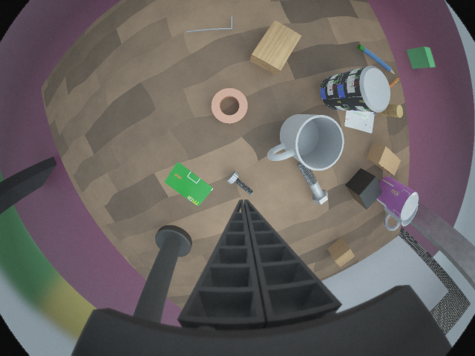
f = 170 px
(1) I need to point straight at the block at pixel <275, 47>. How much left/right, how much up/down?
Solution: 2.3 inches to the right, 7.6 inches up
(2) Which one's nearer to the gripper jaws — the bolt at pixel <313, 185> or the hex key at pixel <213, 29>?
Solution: The bolt
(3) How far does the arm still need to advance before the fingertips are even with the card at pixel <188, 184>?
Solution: Approx. 6.7 inches
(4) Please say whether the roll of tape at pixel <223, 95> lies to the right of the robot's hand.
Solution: No
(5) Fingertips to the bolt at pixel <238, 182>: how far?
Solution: Approx. 6.3 inches
